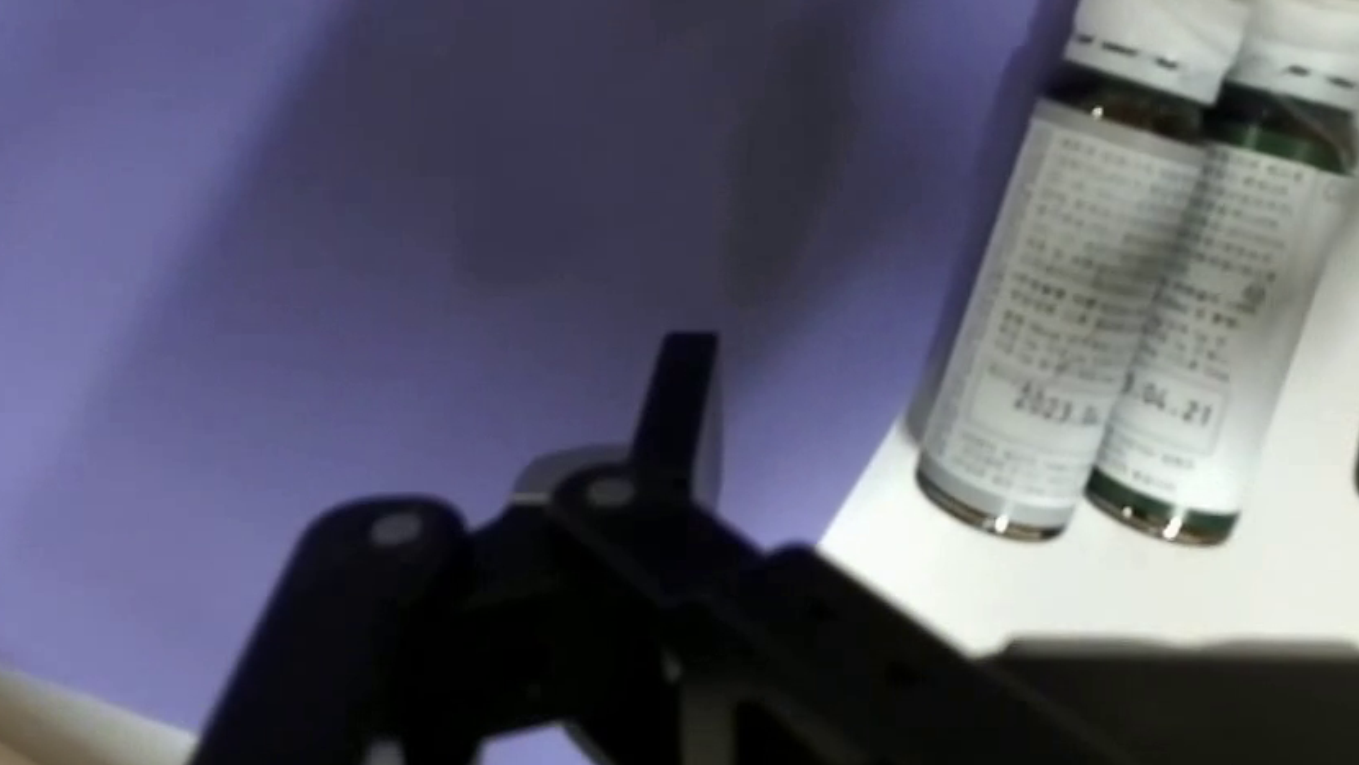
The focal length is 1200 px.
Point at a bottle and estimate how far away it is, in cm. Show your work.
Location: (1112, 146)
Endpoints: (995, 224), (1156, 279)
Apparent span = √((1156 - 995)² + (279 - 224)²) = 170 px
Real span ≈ 2.4 cm
Depth = focal length × real span / apparent span = 1200 × 2.4 / 170 = 16.9 cm
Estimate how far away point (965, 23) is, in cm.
17.2
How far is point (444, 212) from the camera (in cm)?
16.5
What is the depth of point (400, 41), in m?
0.160
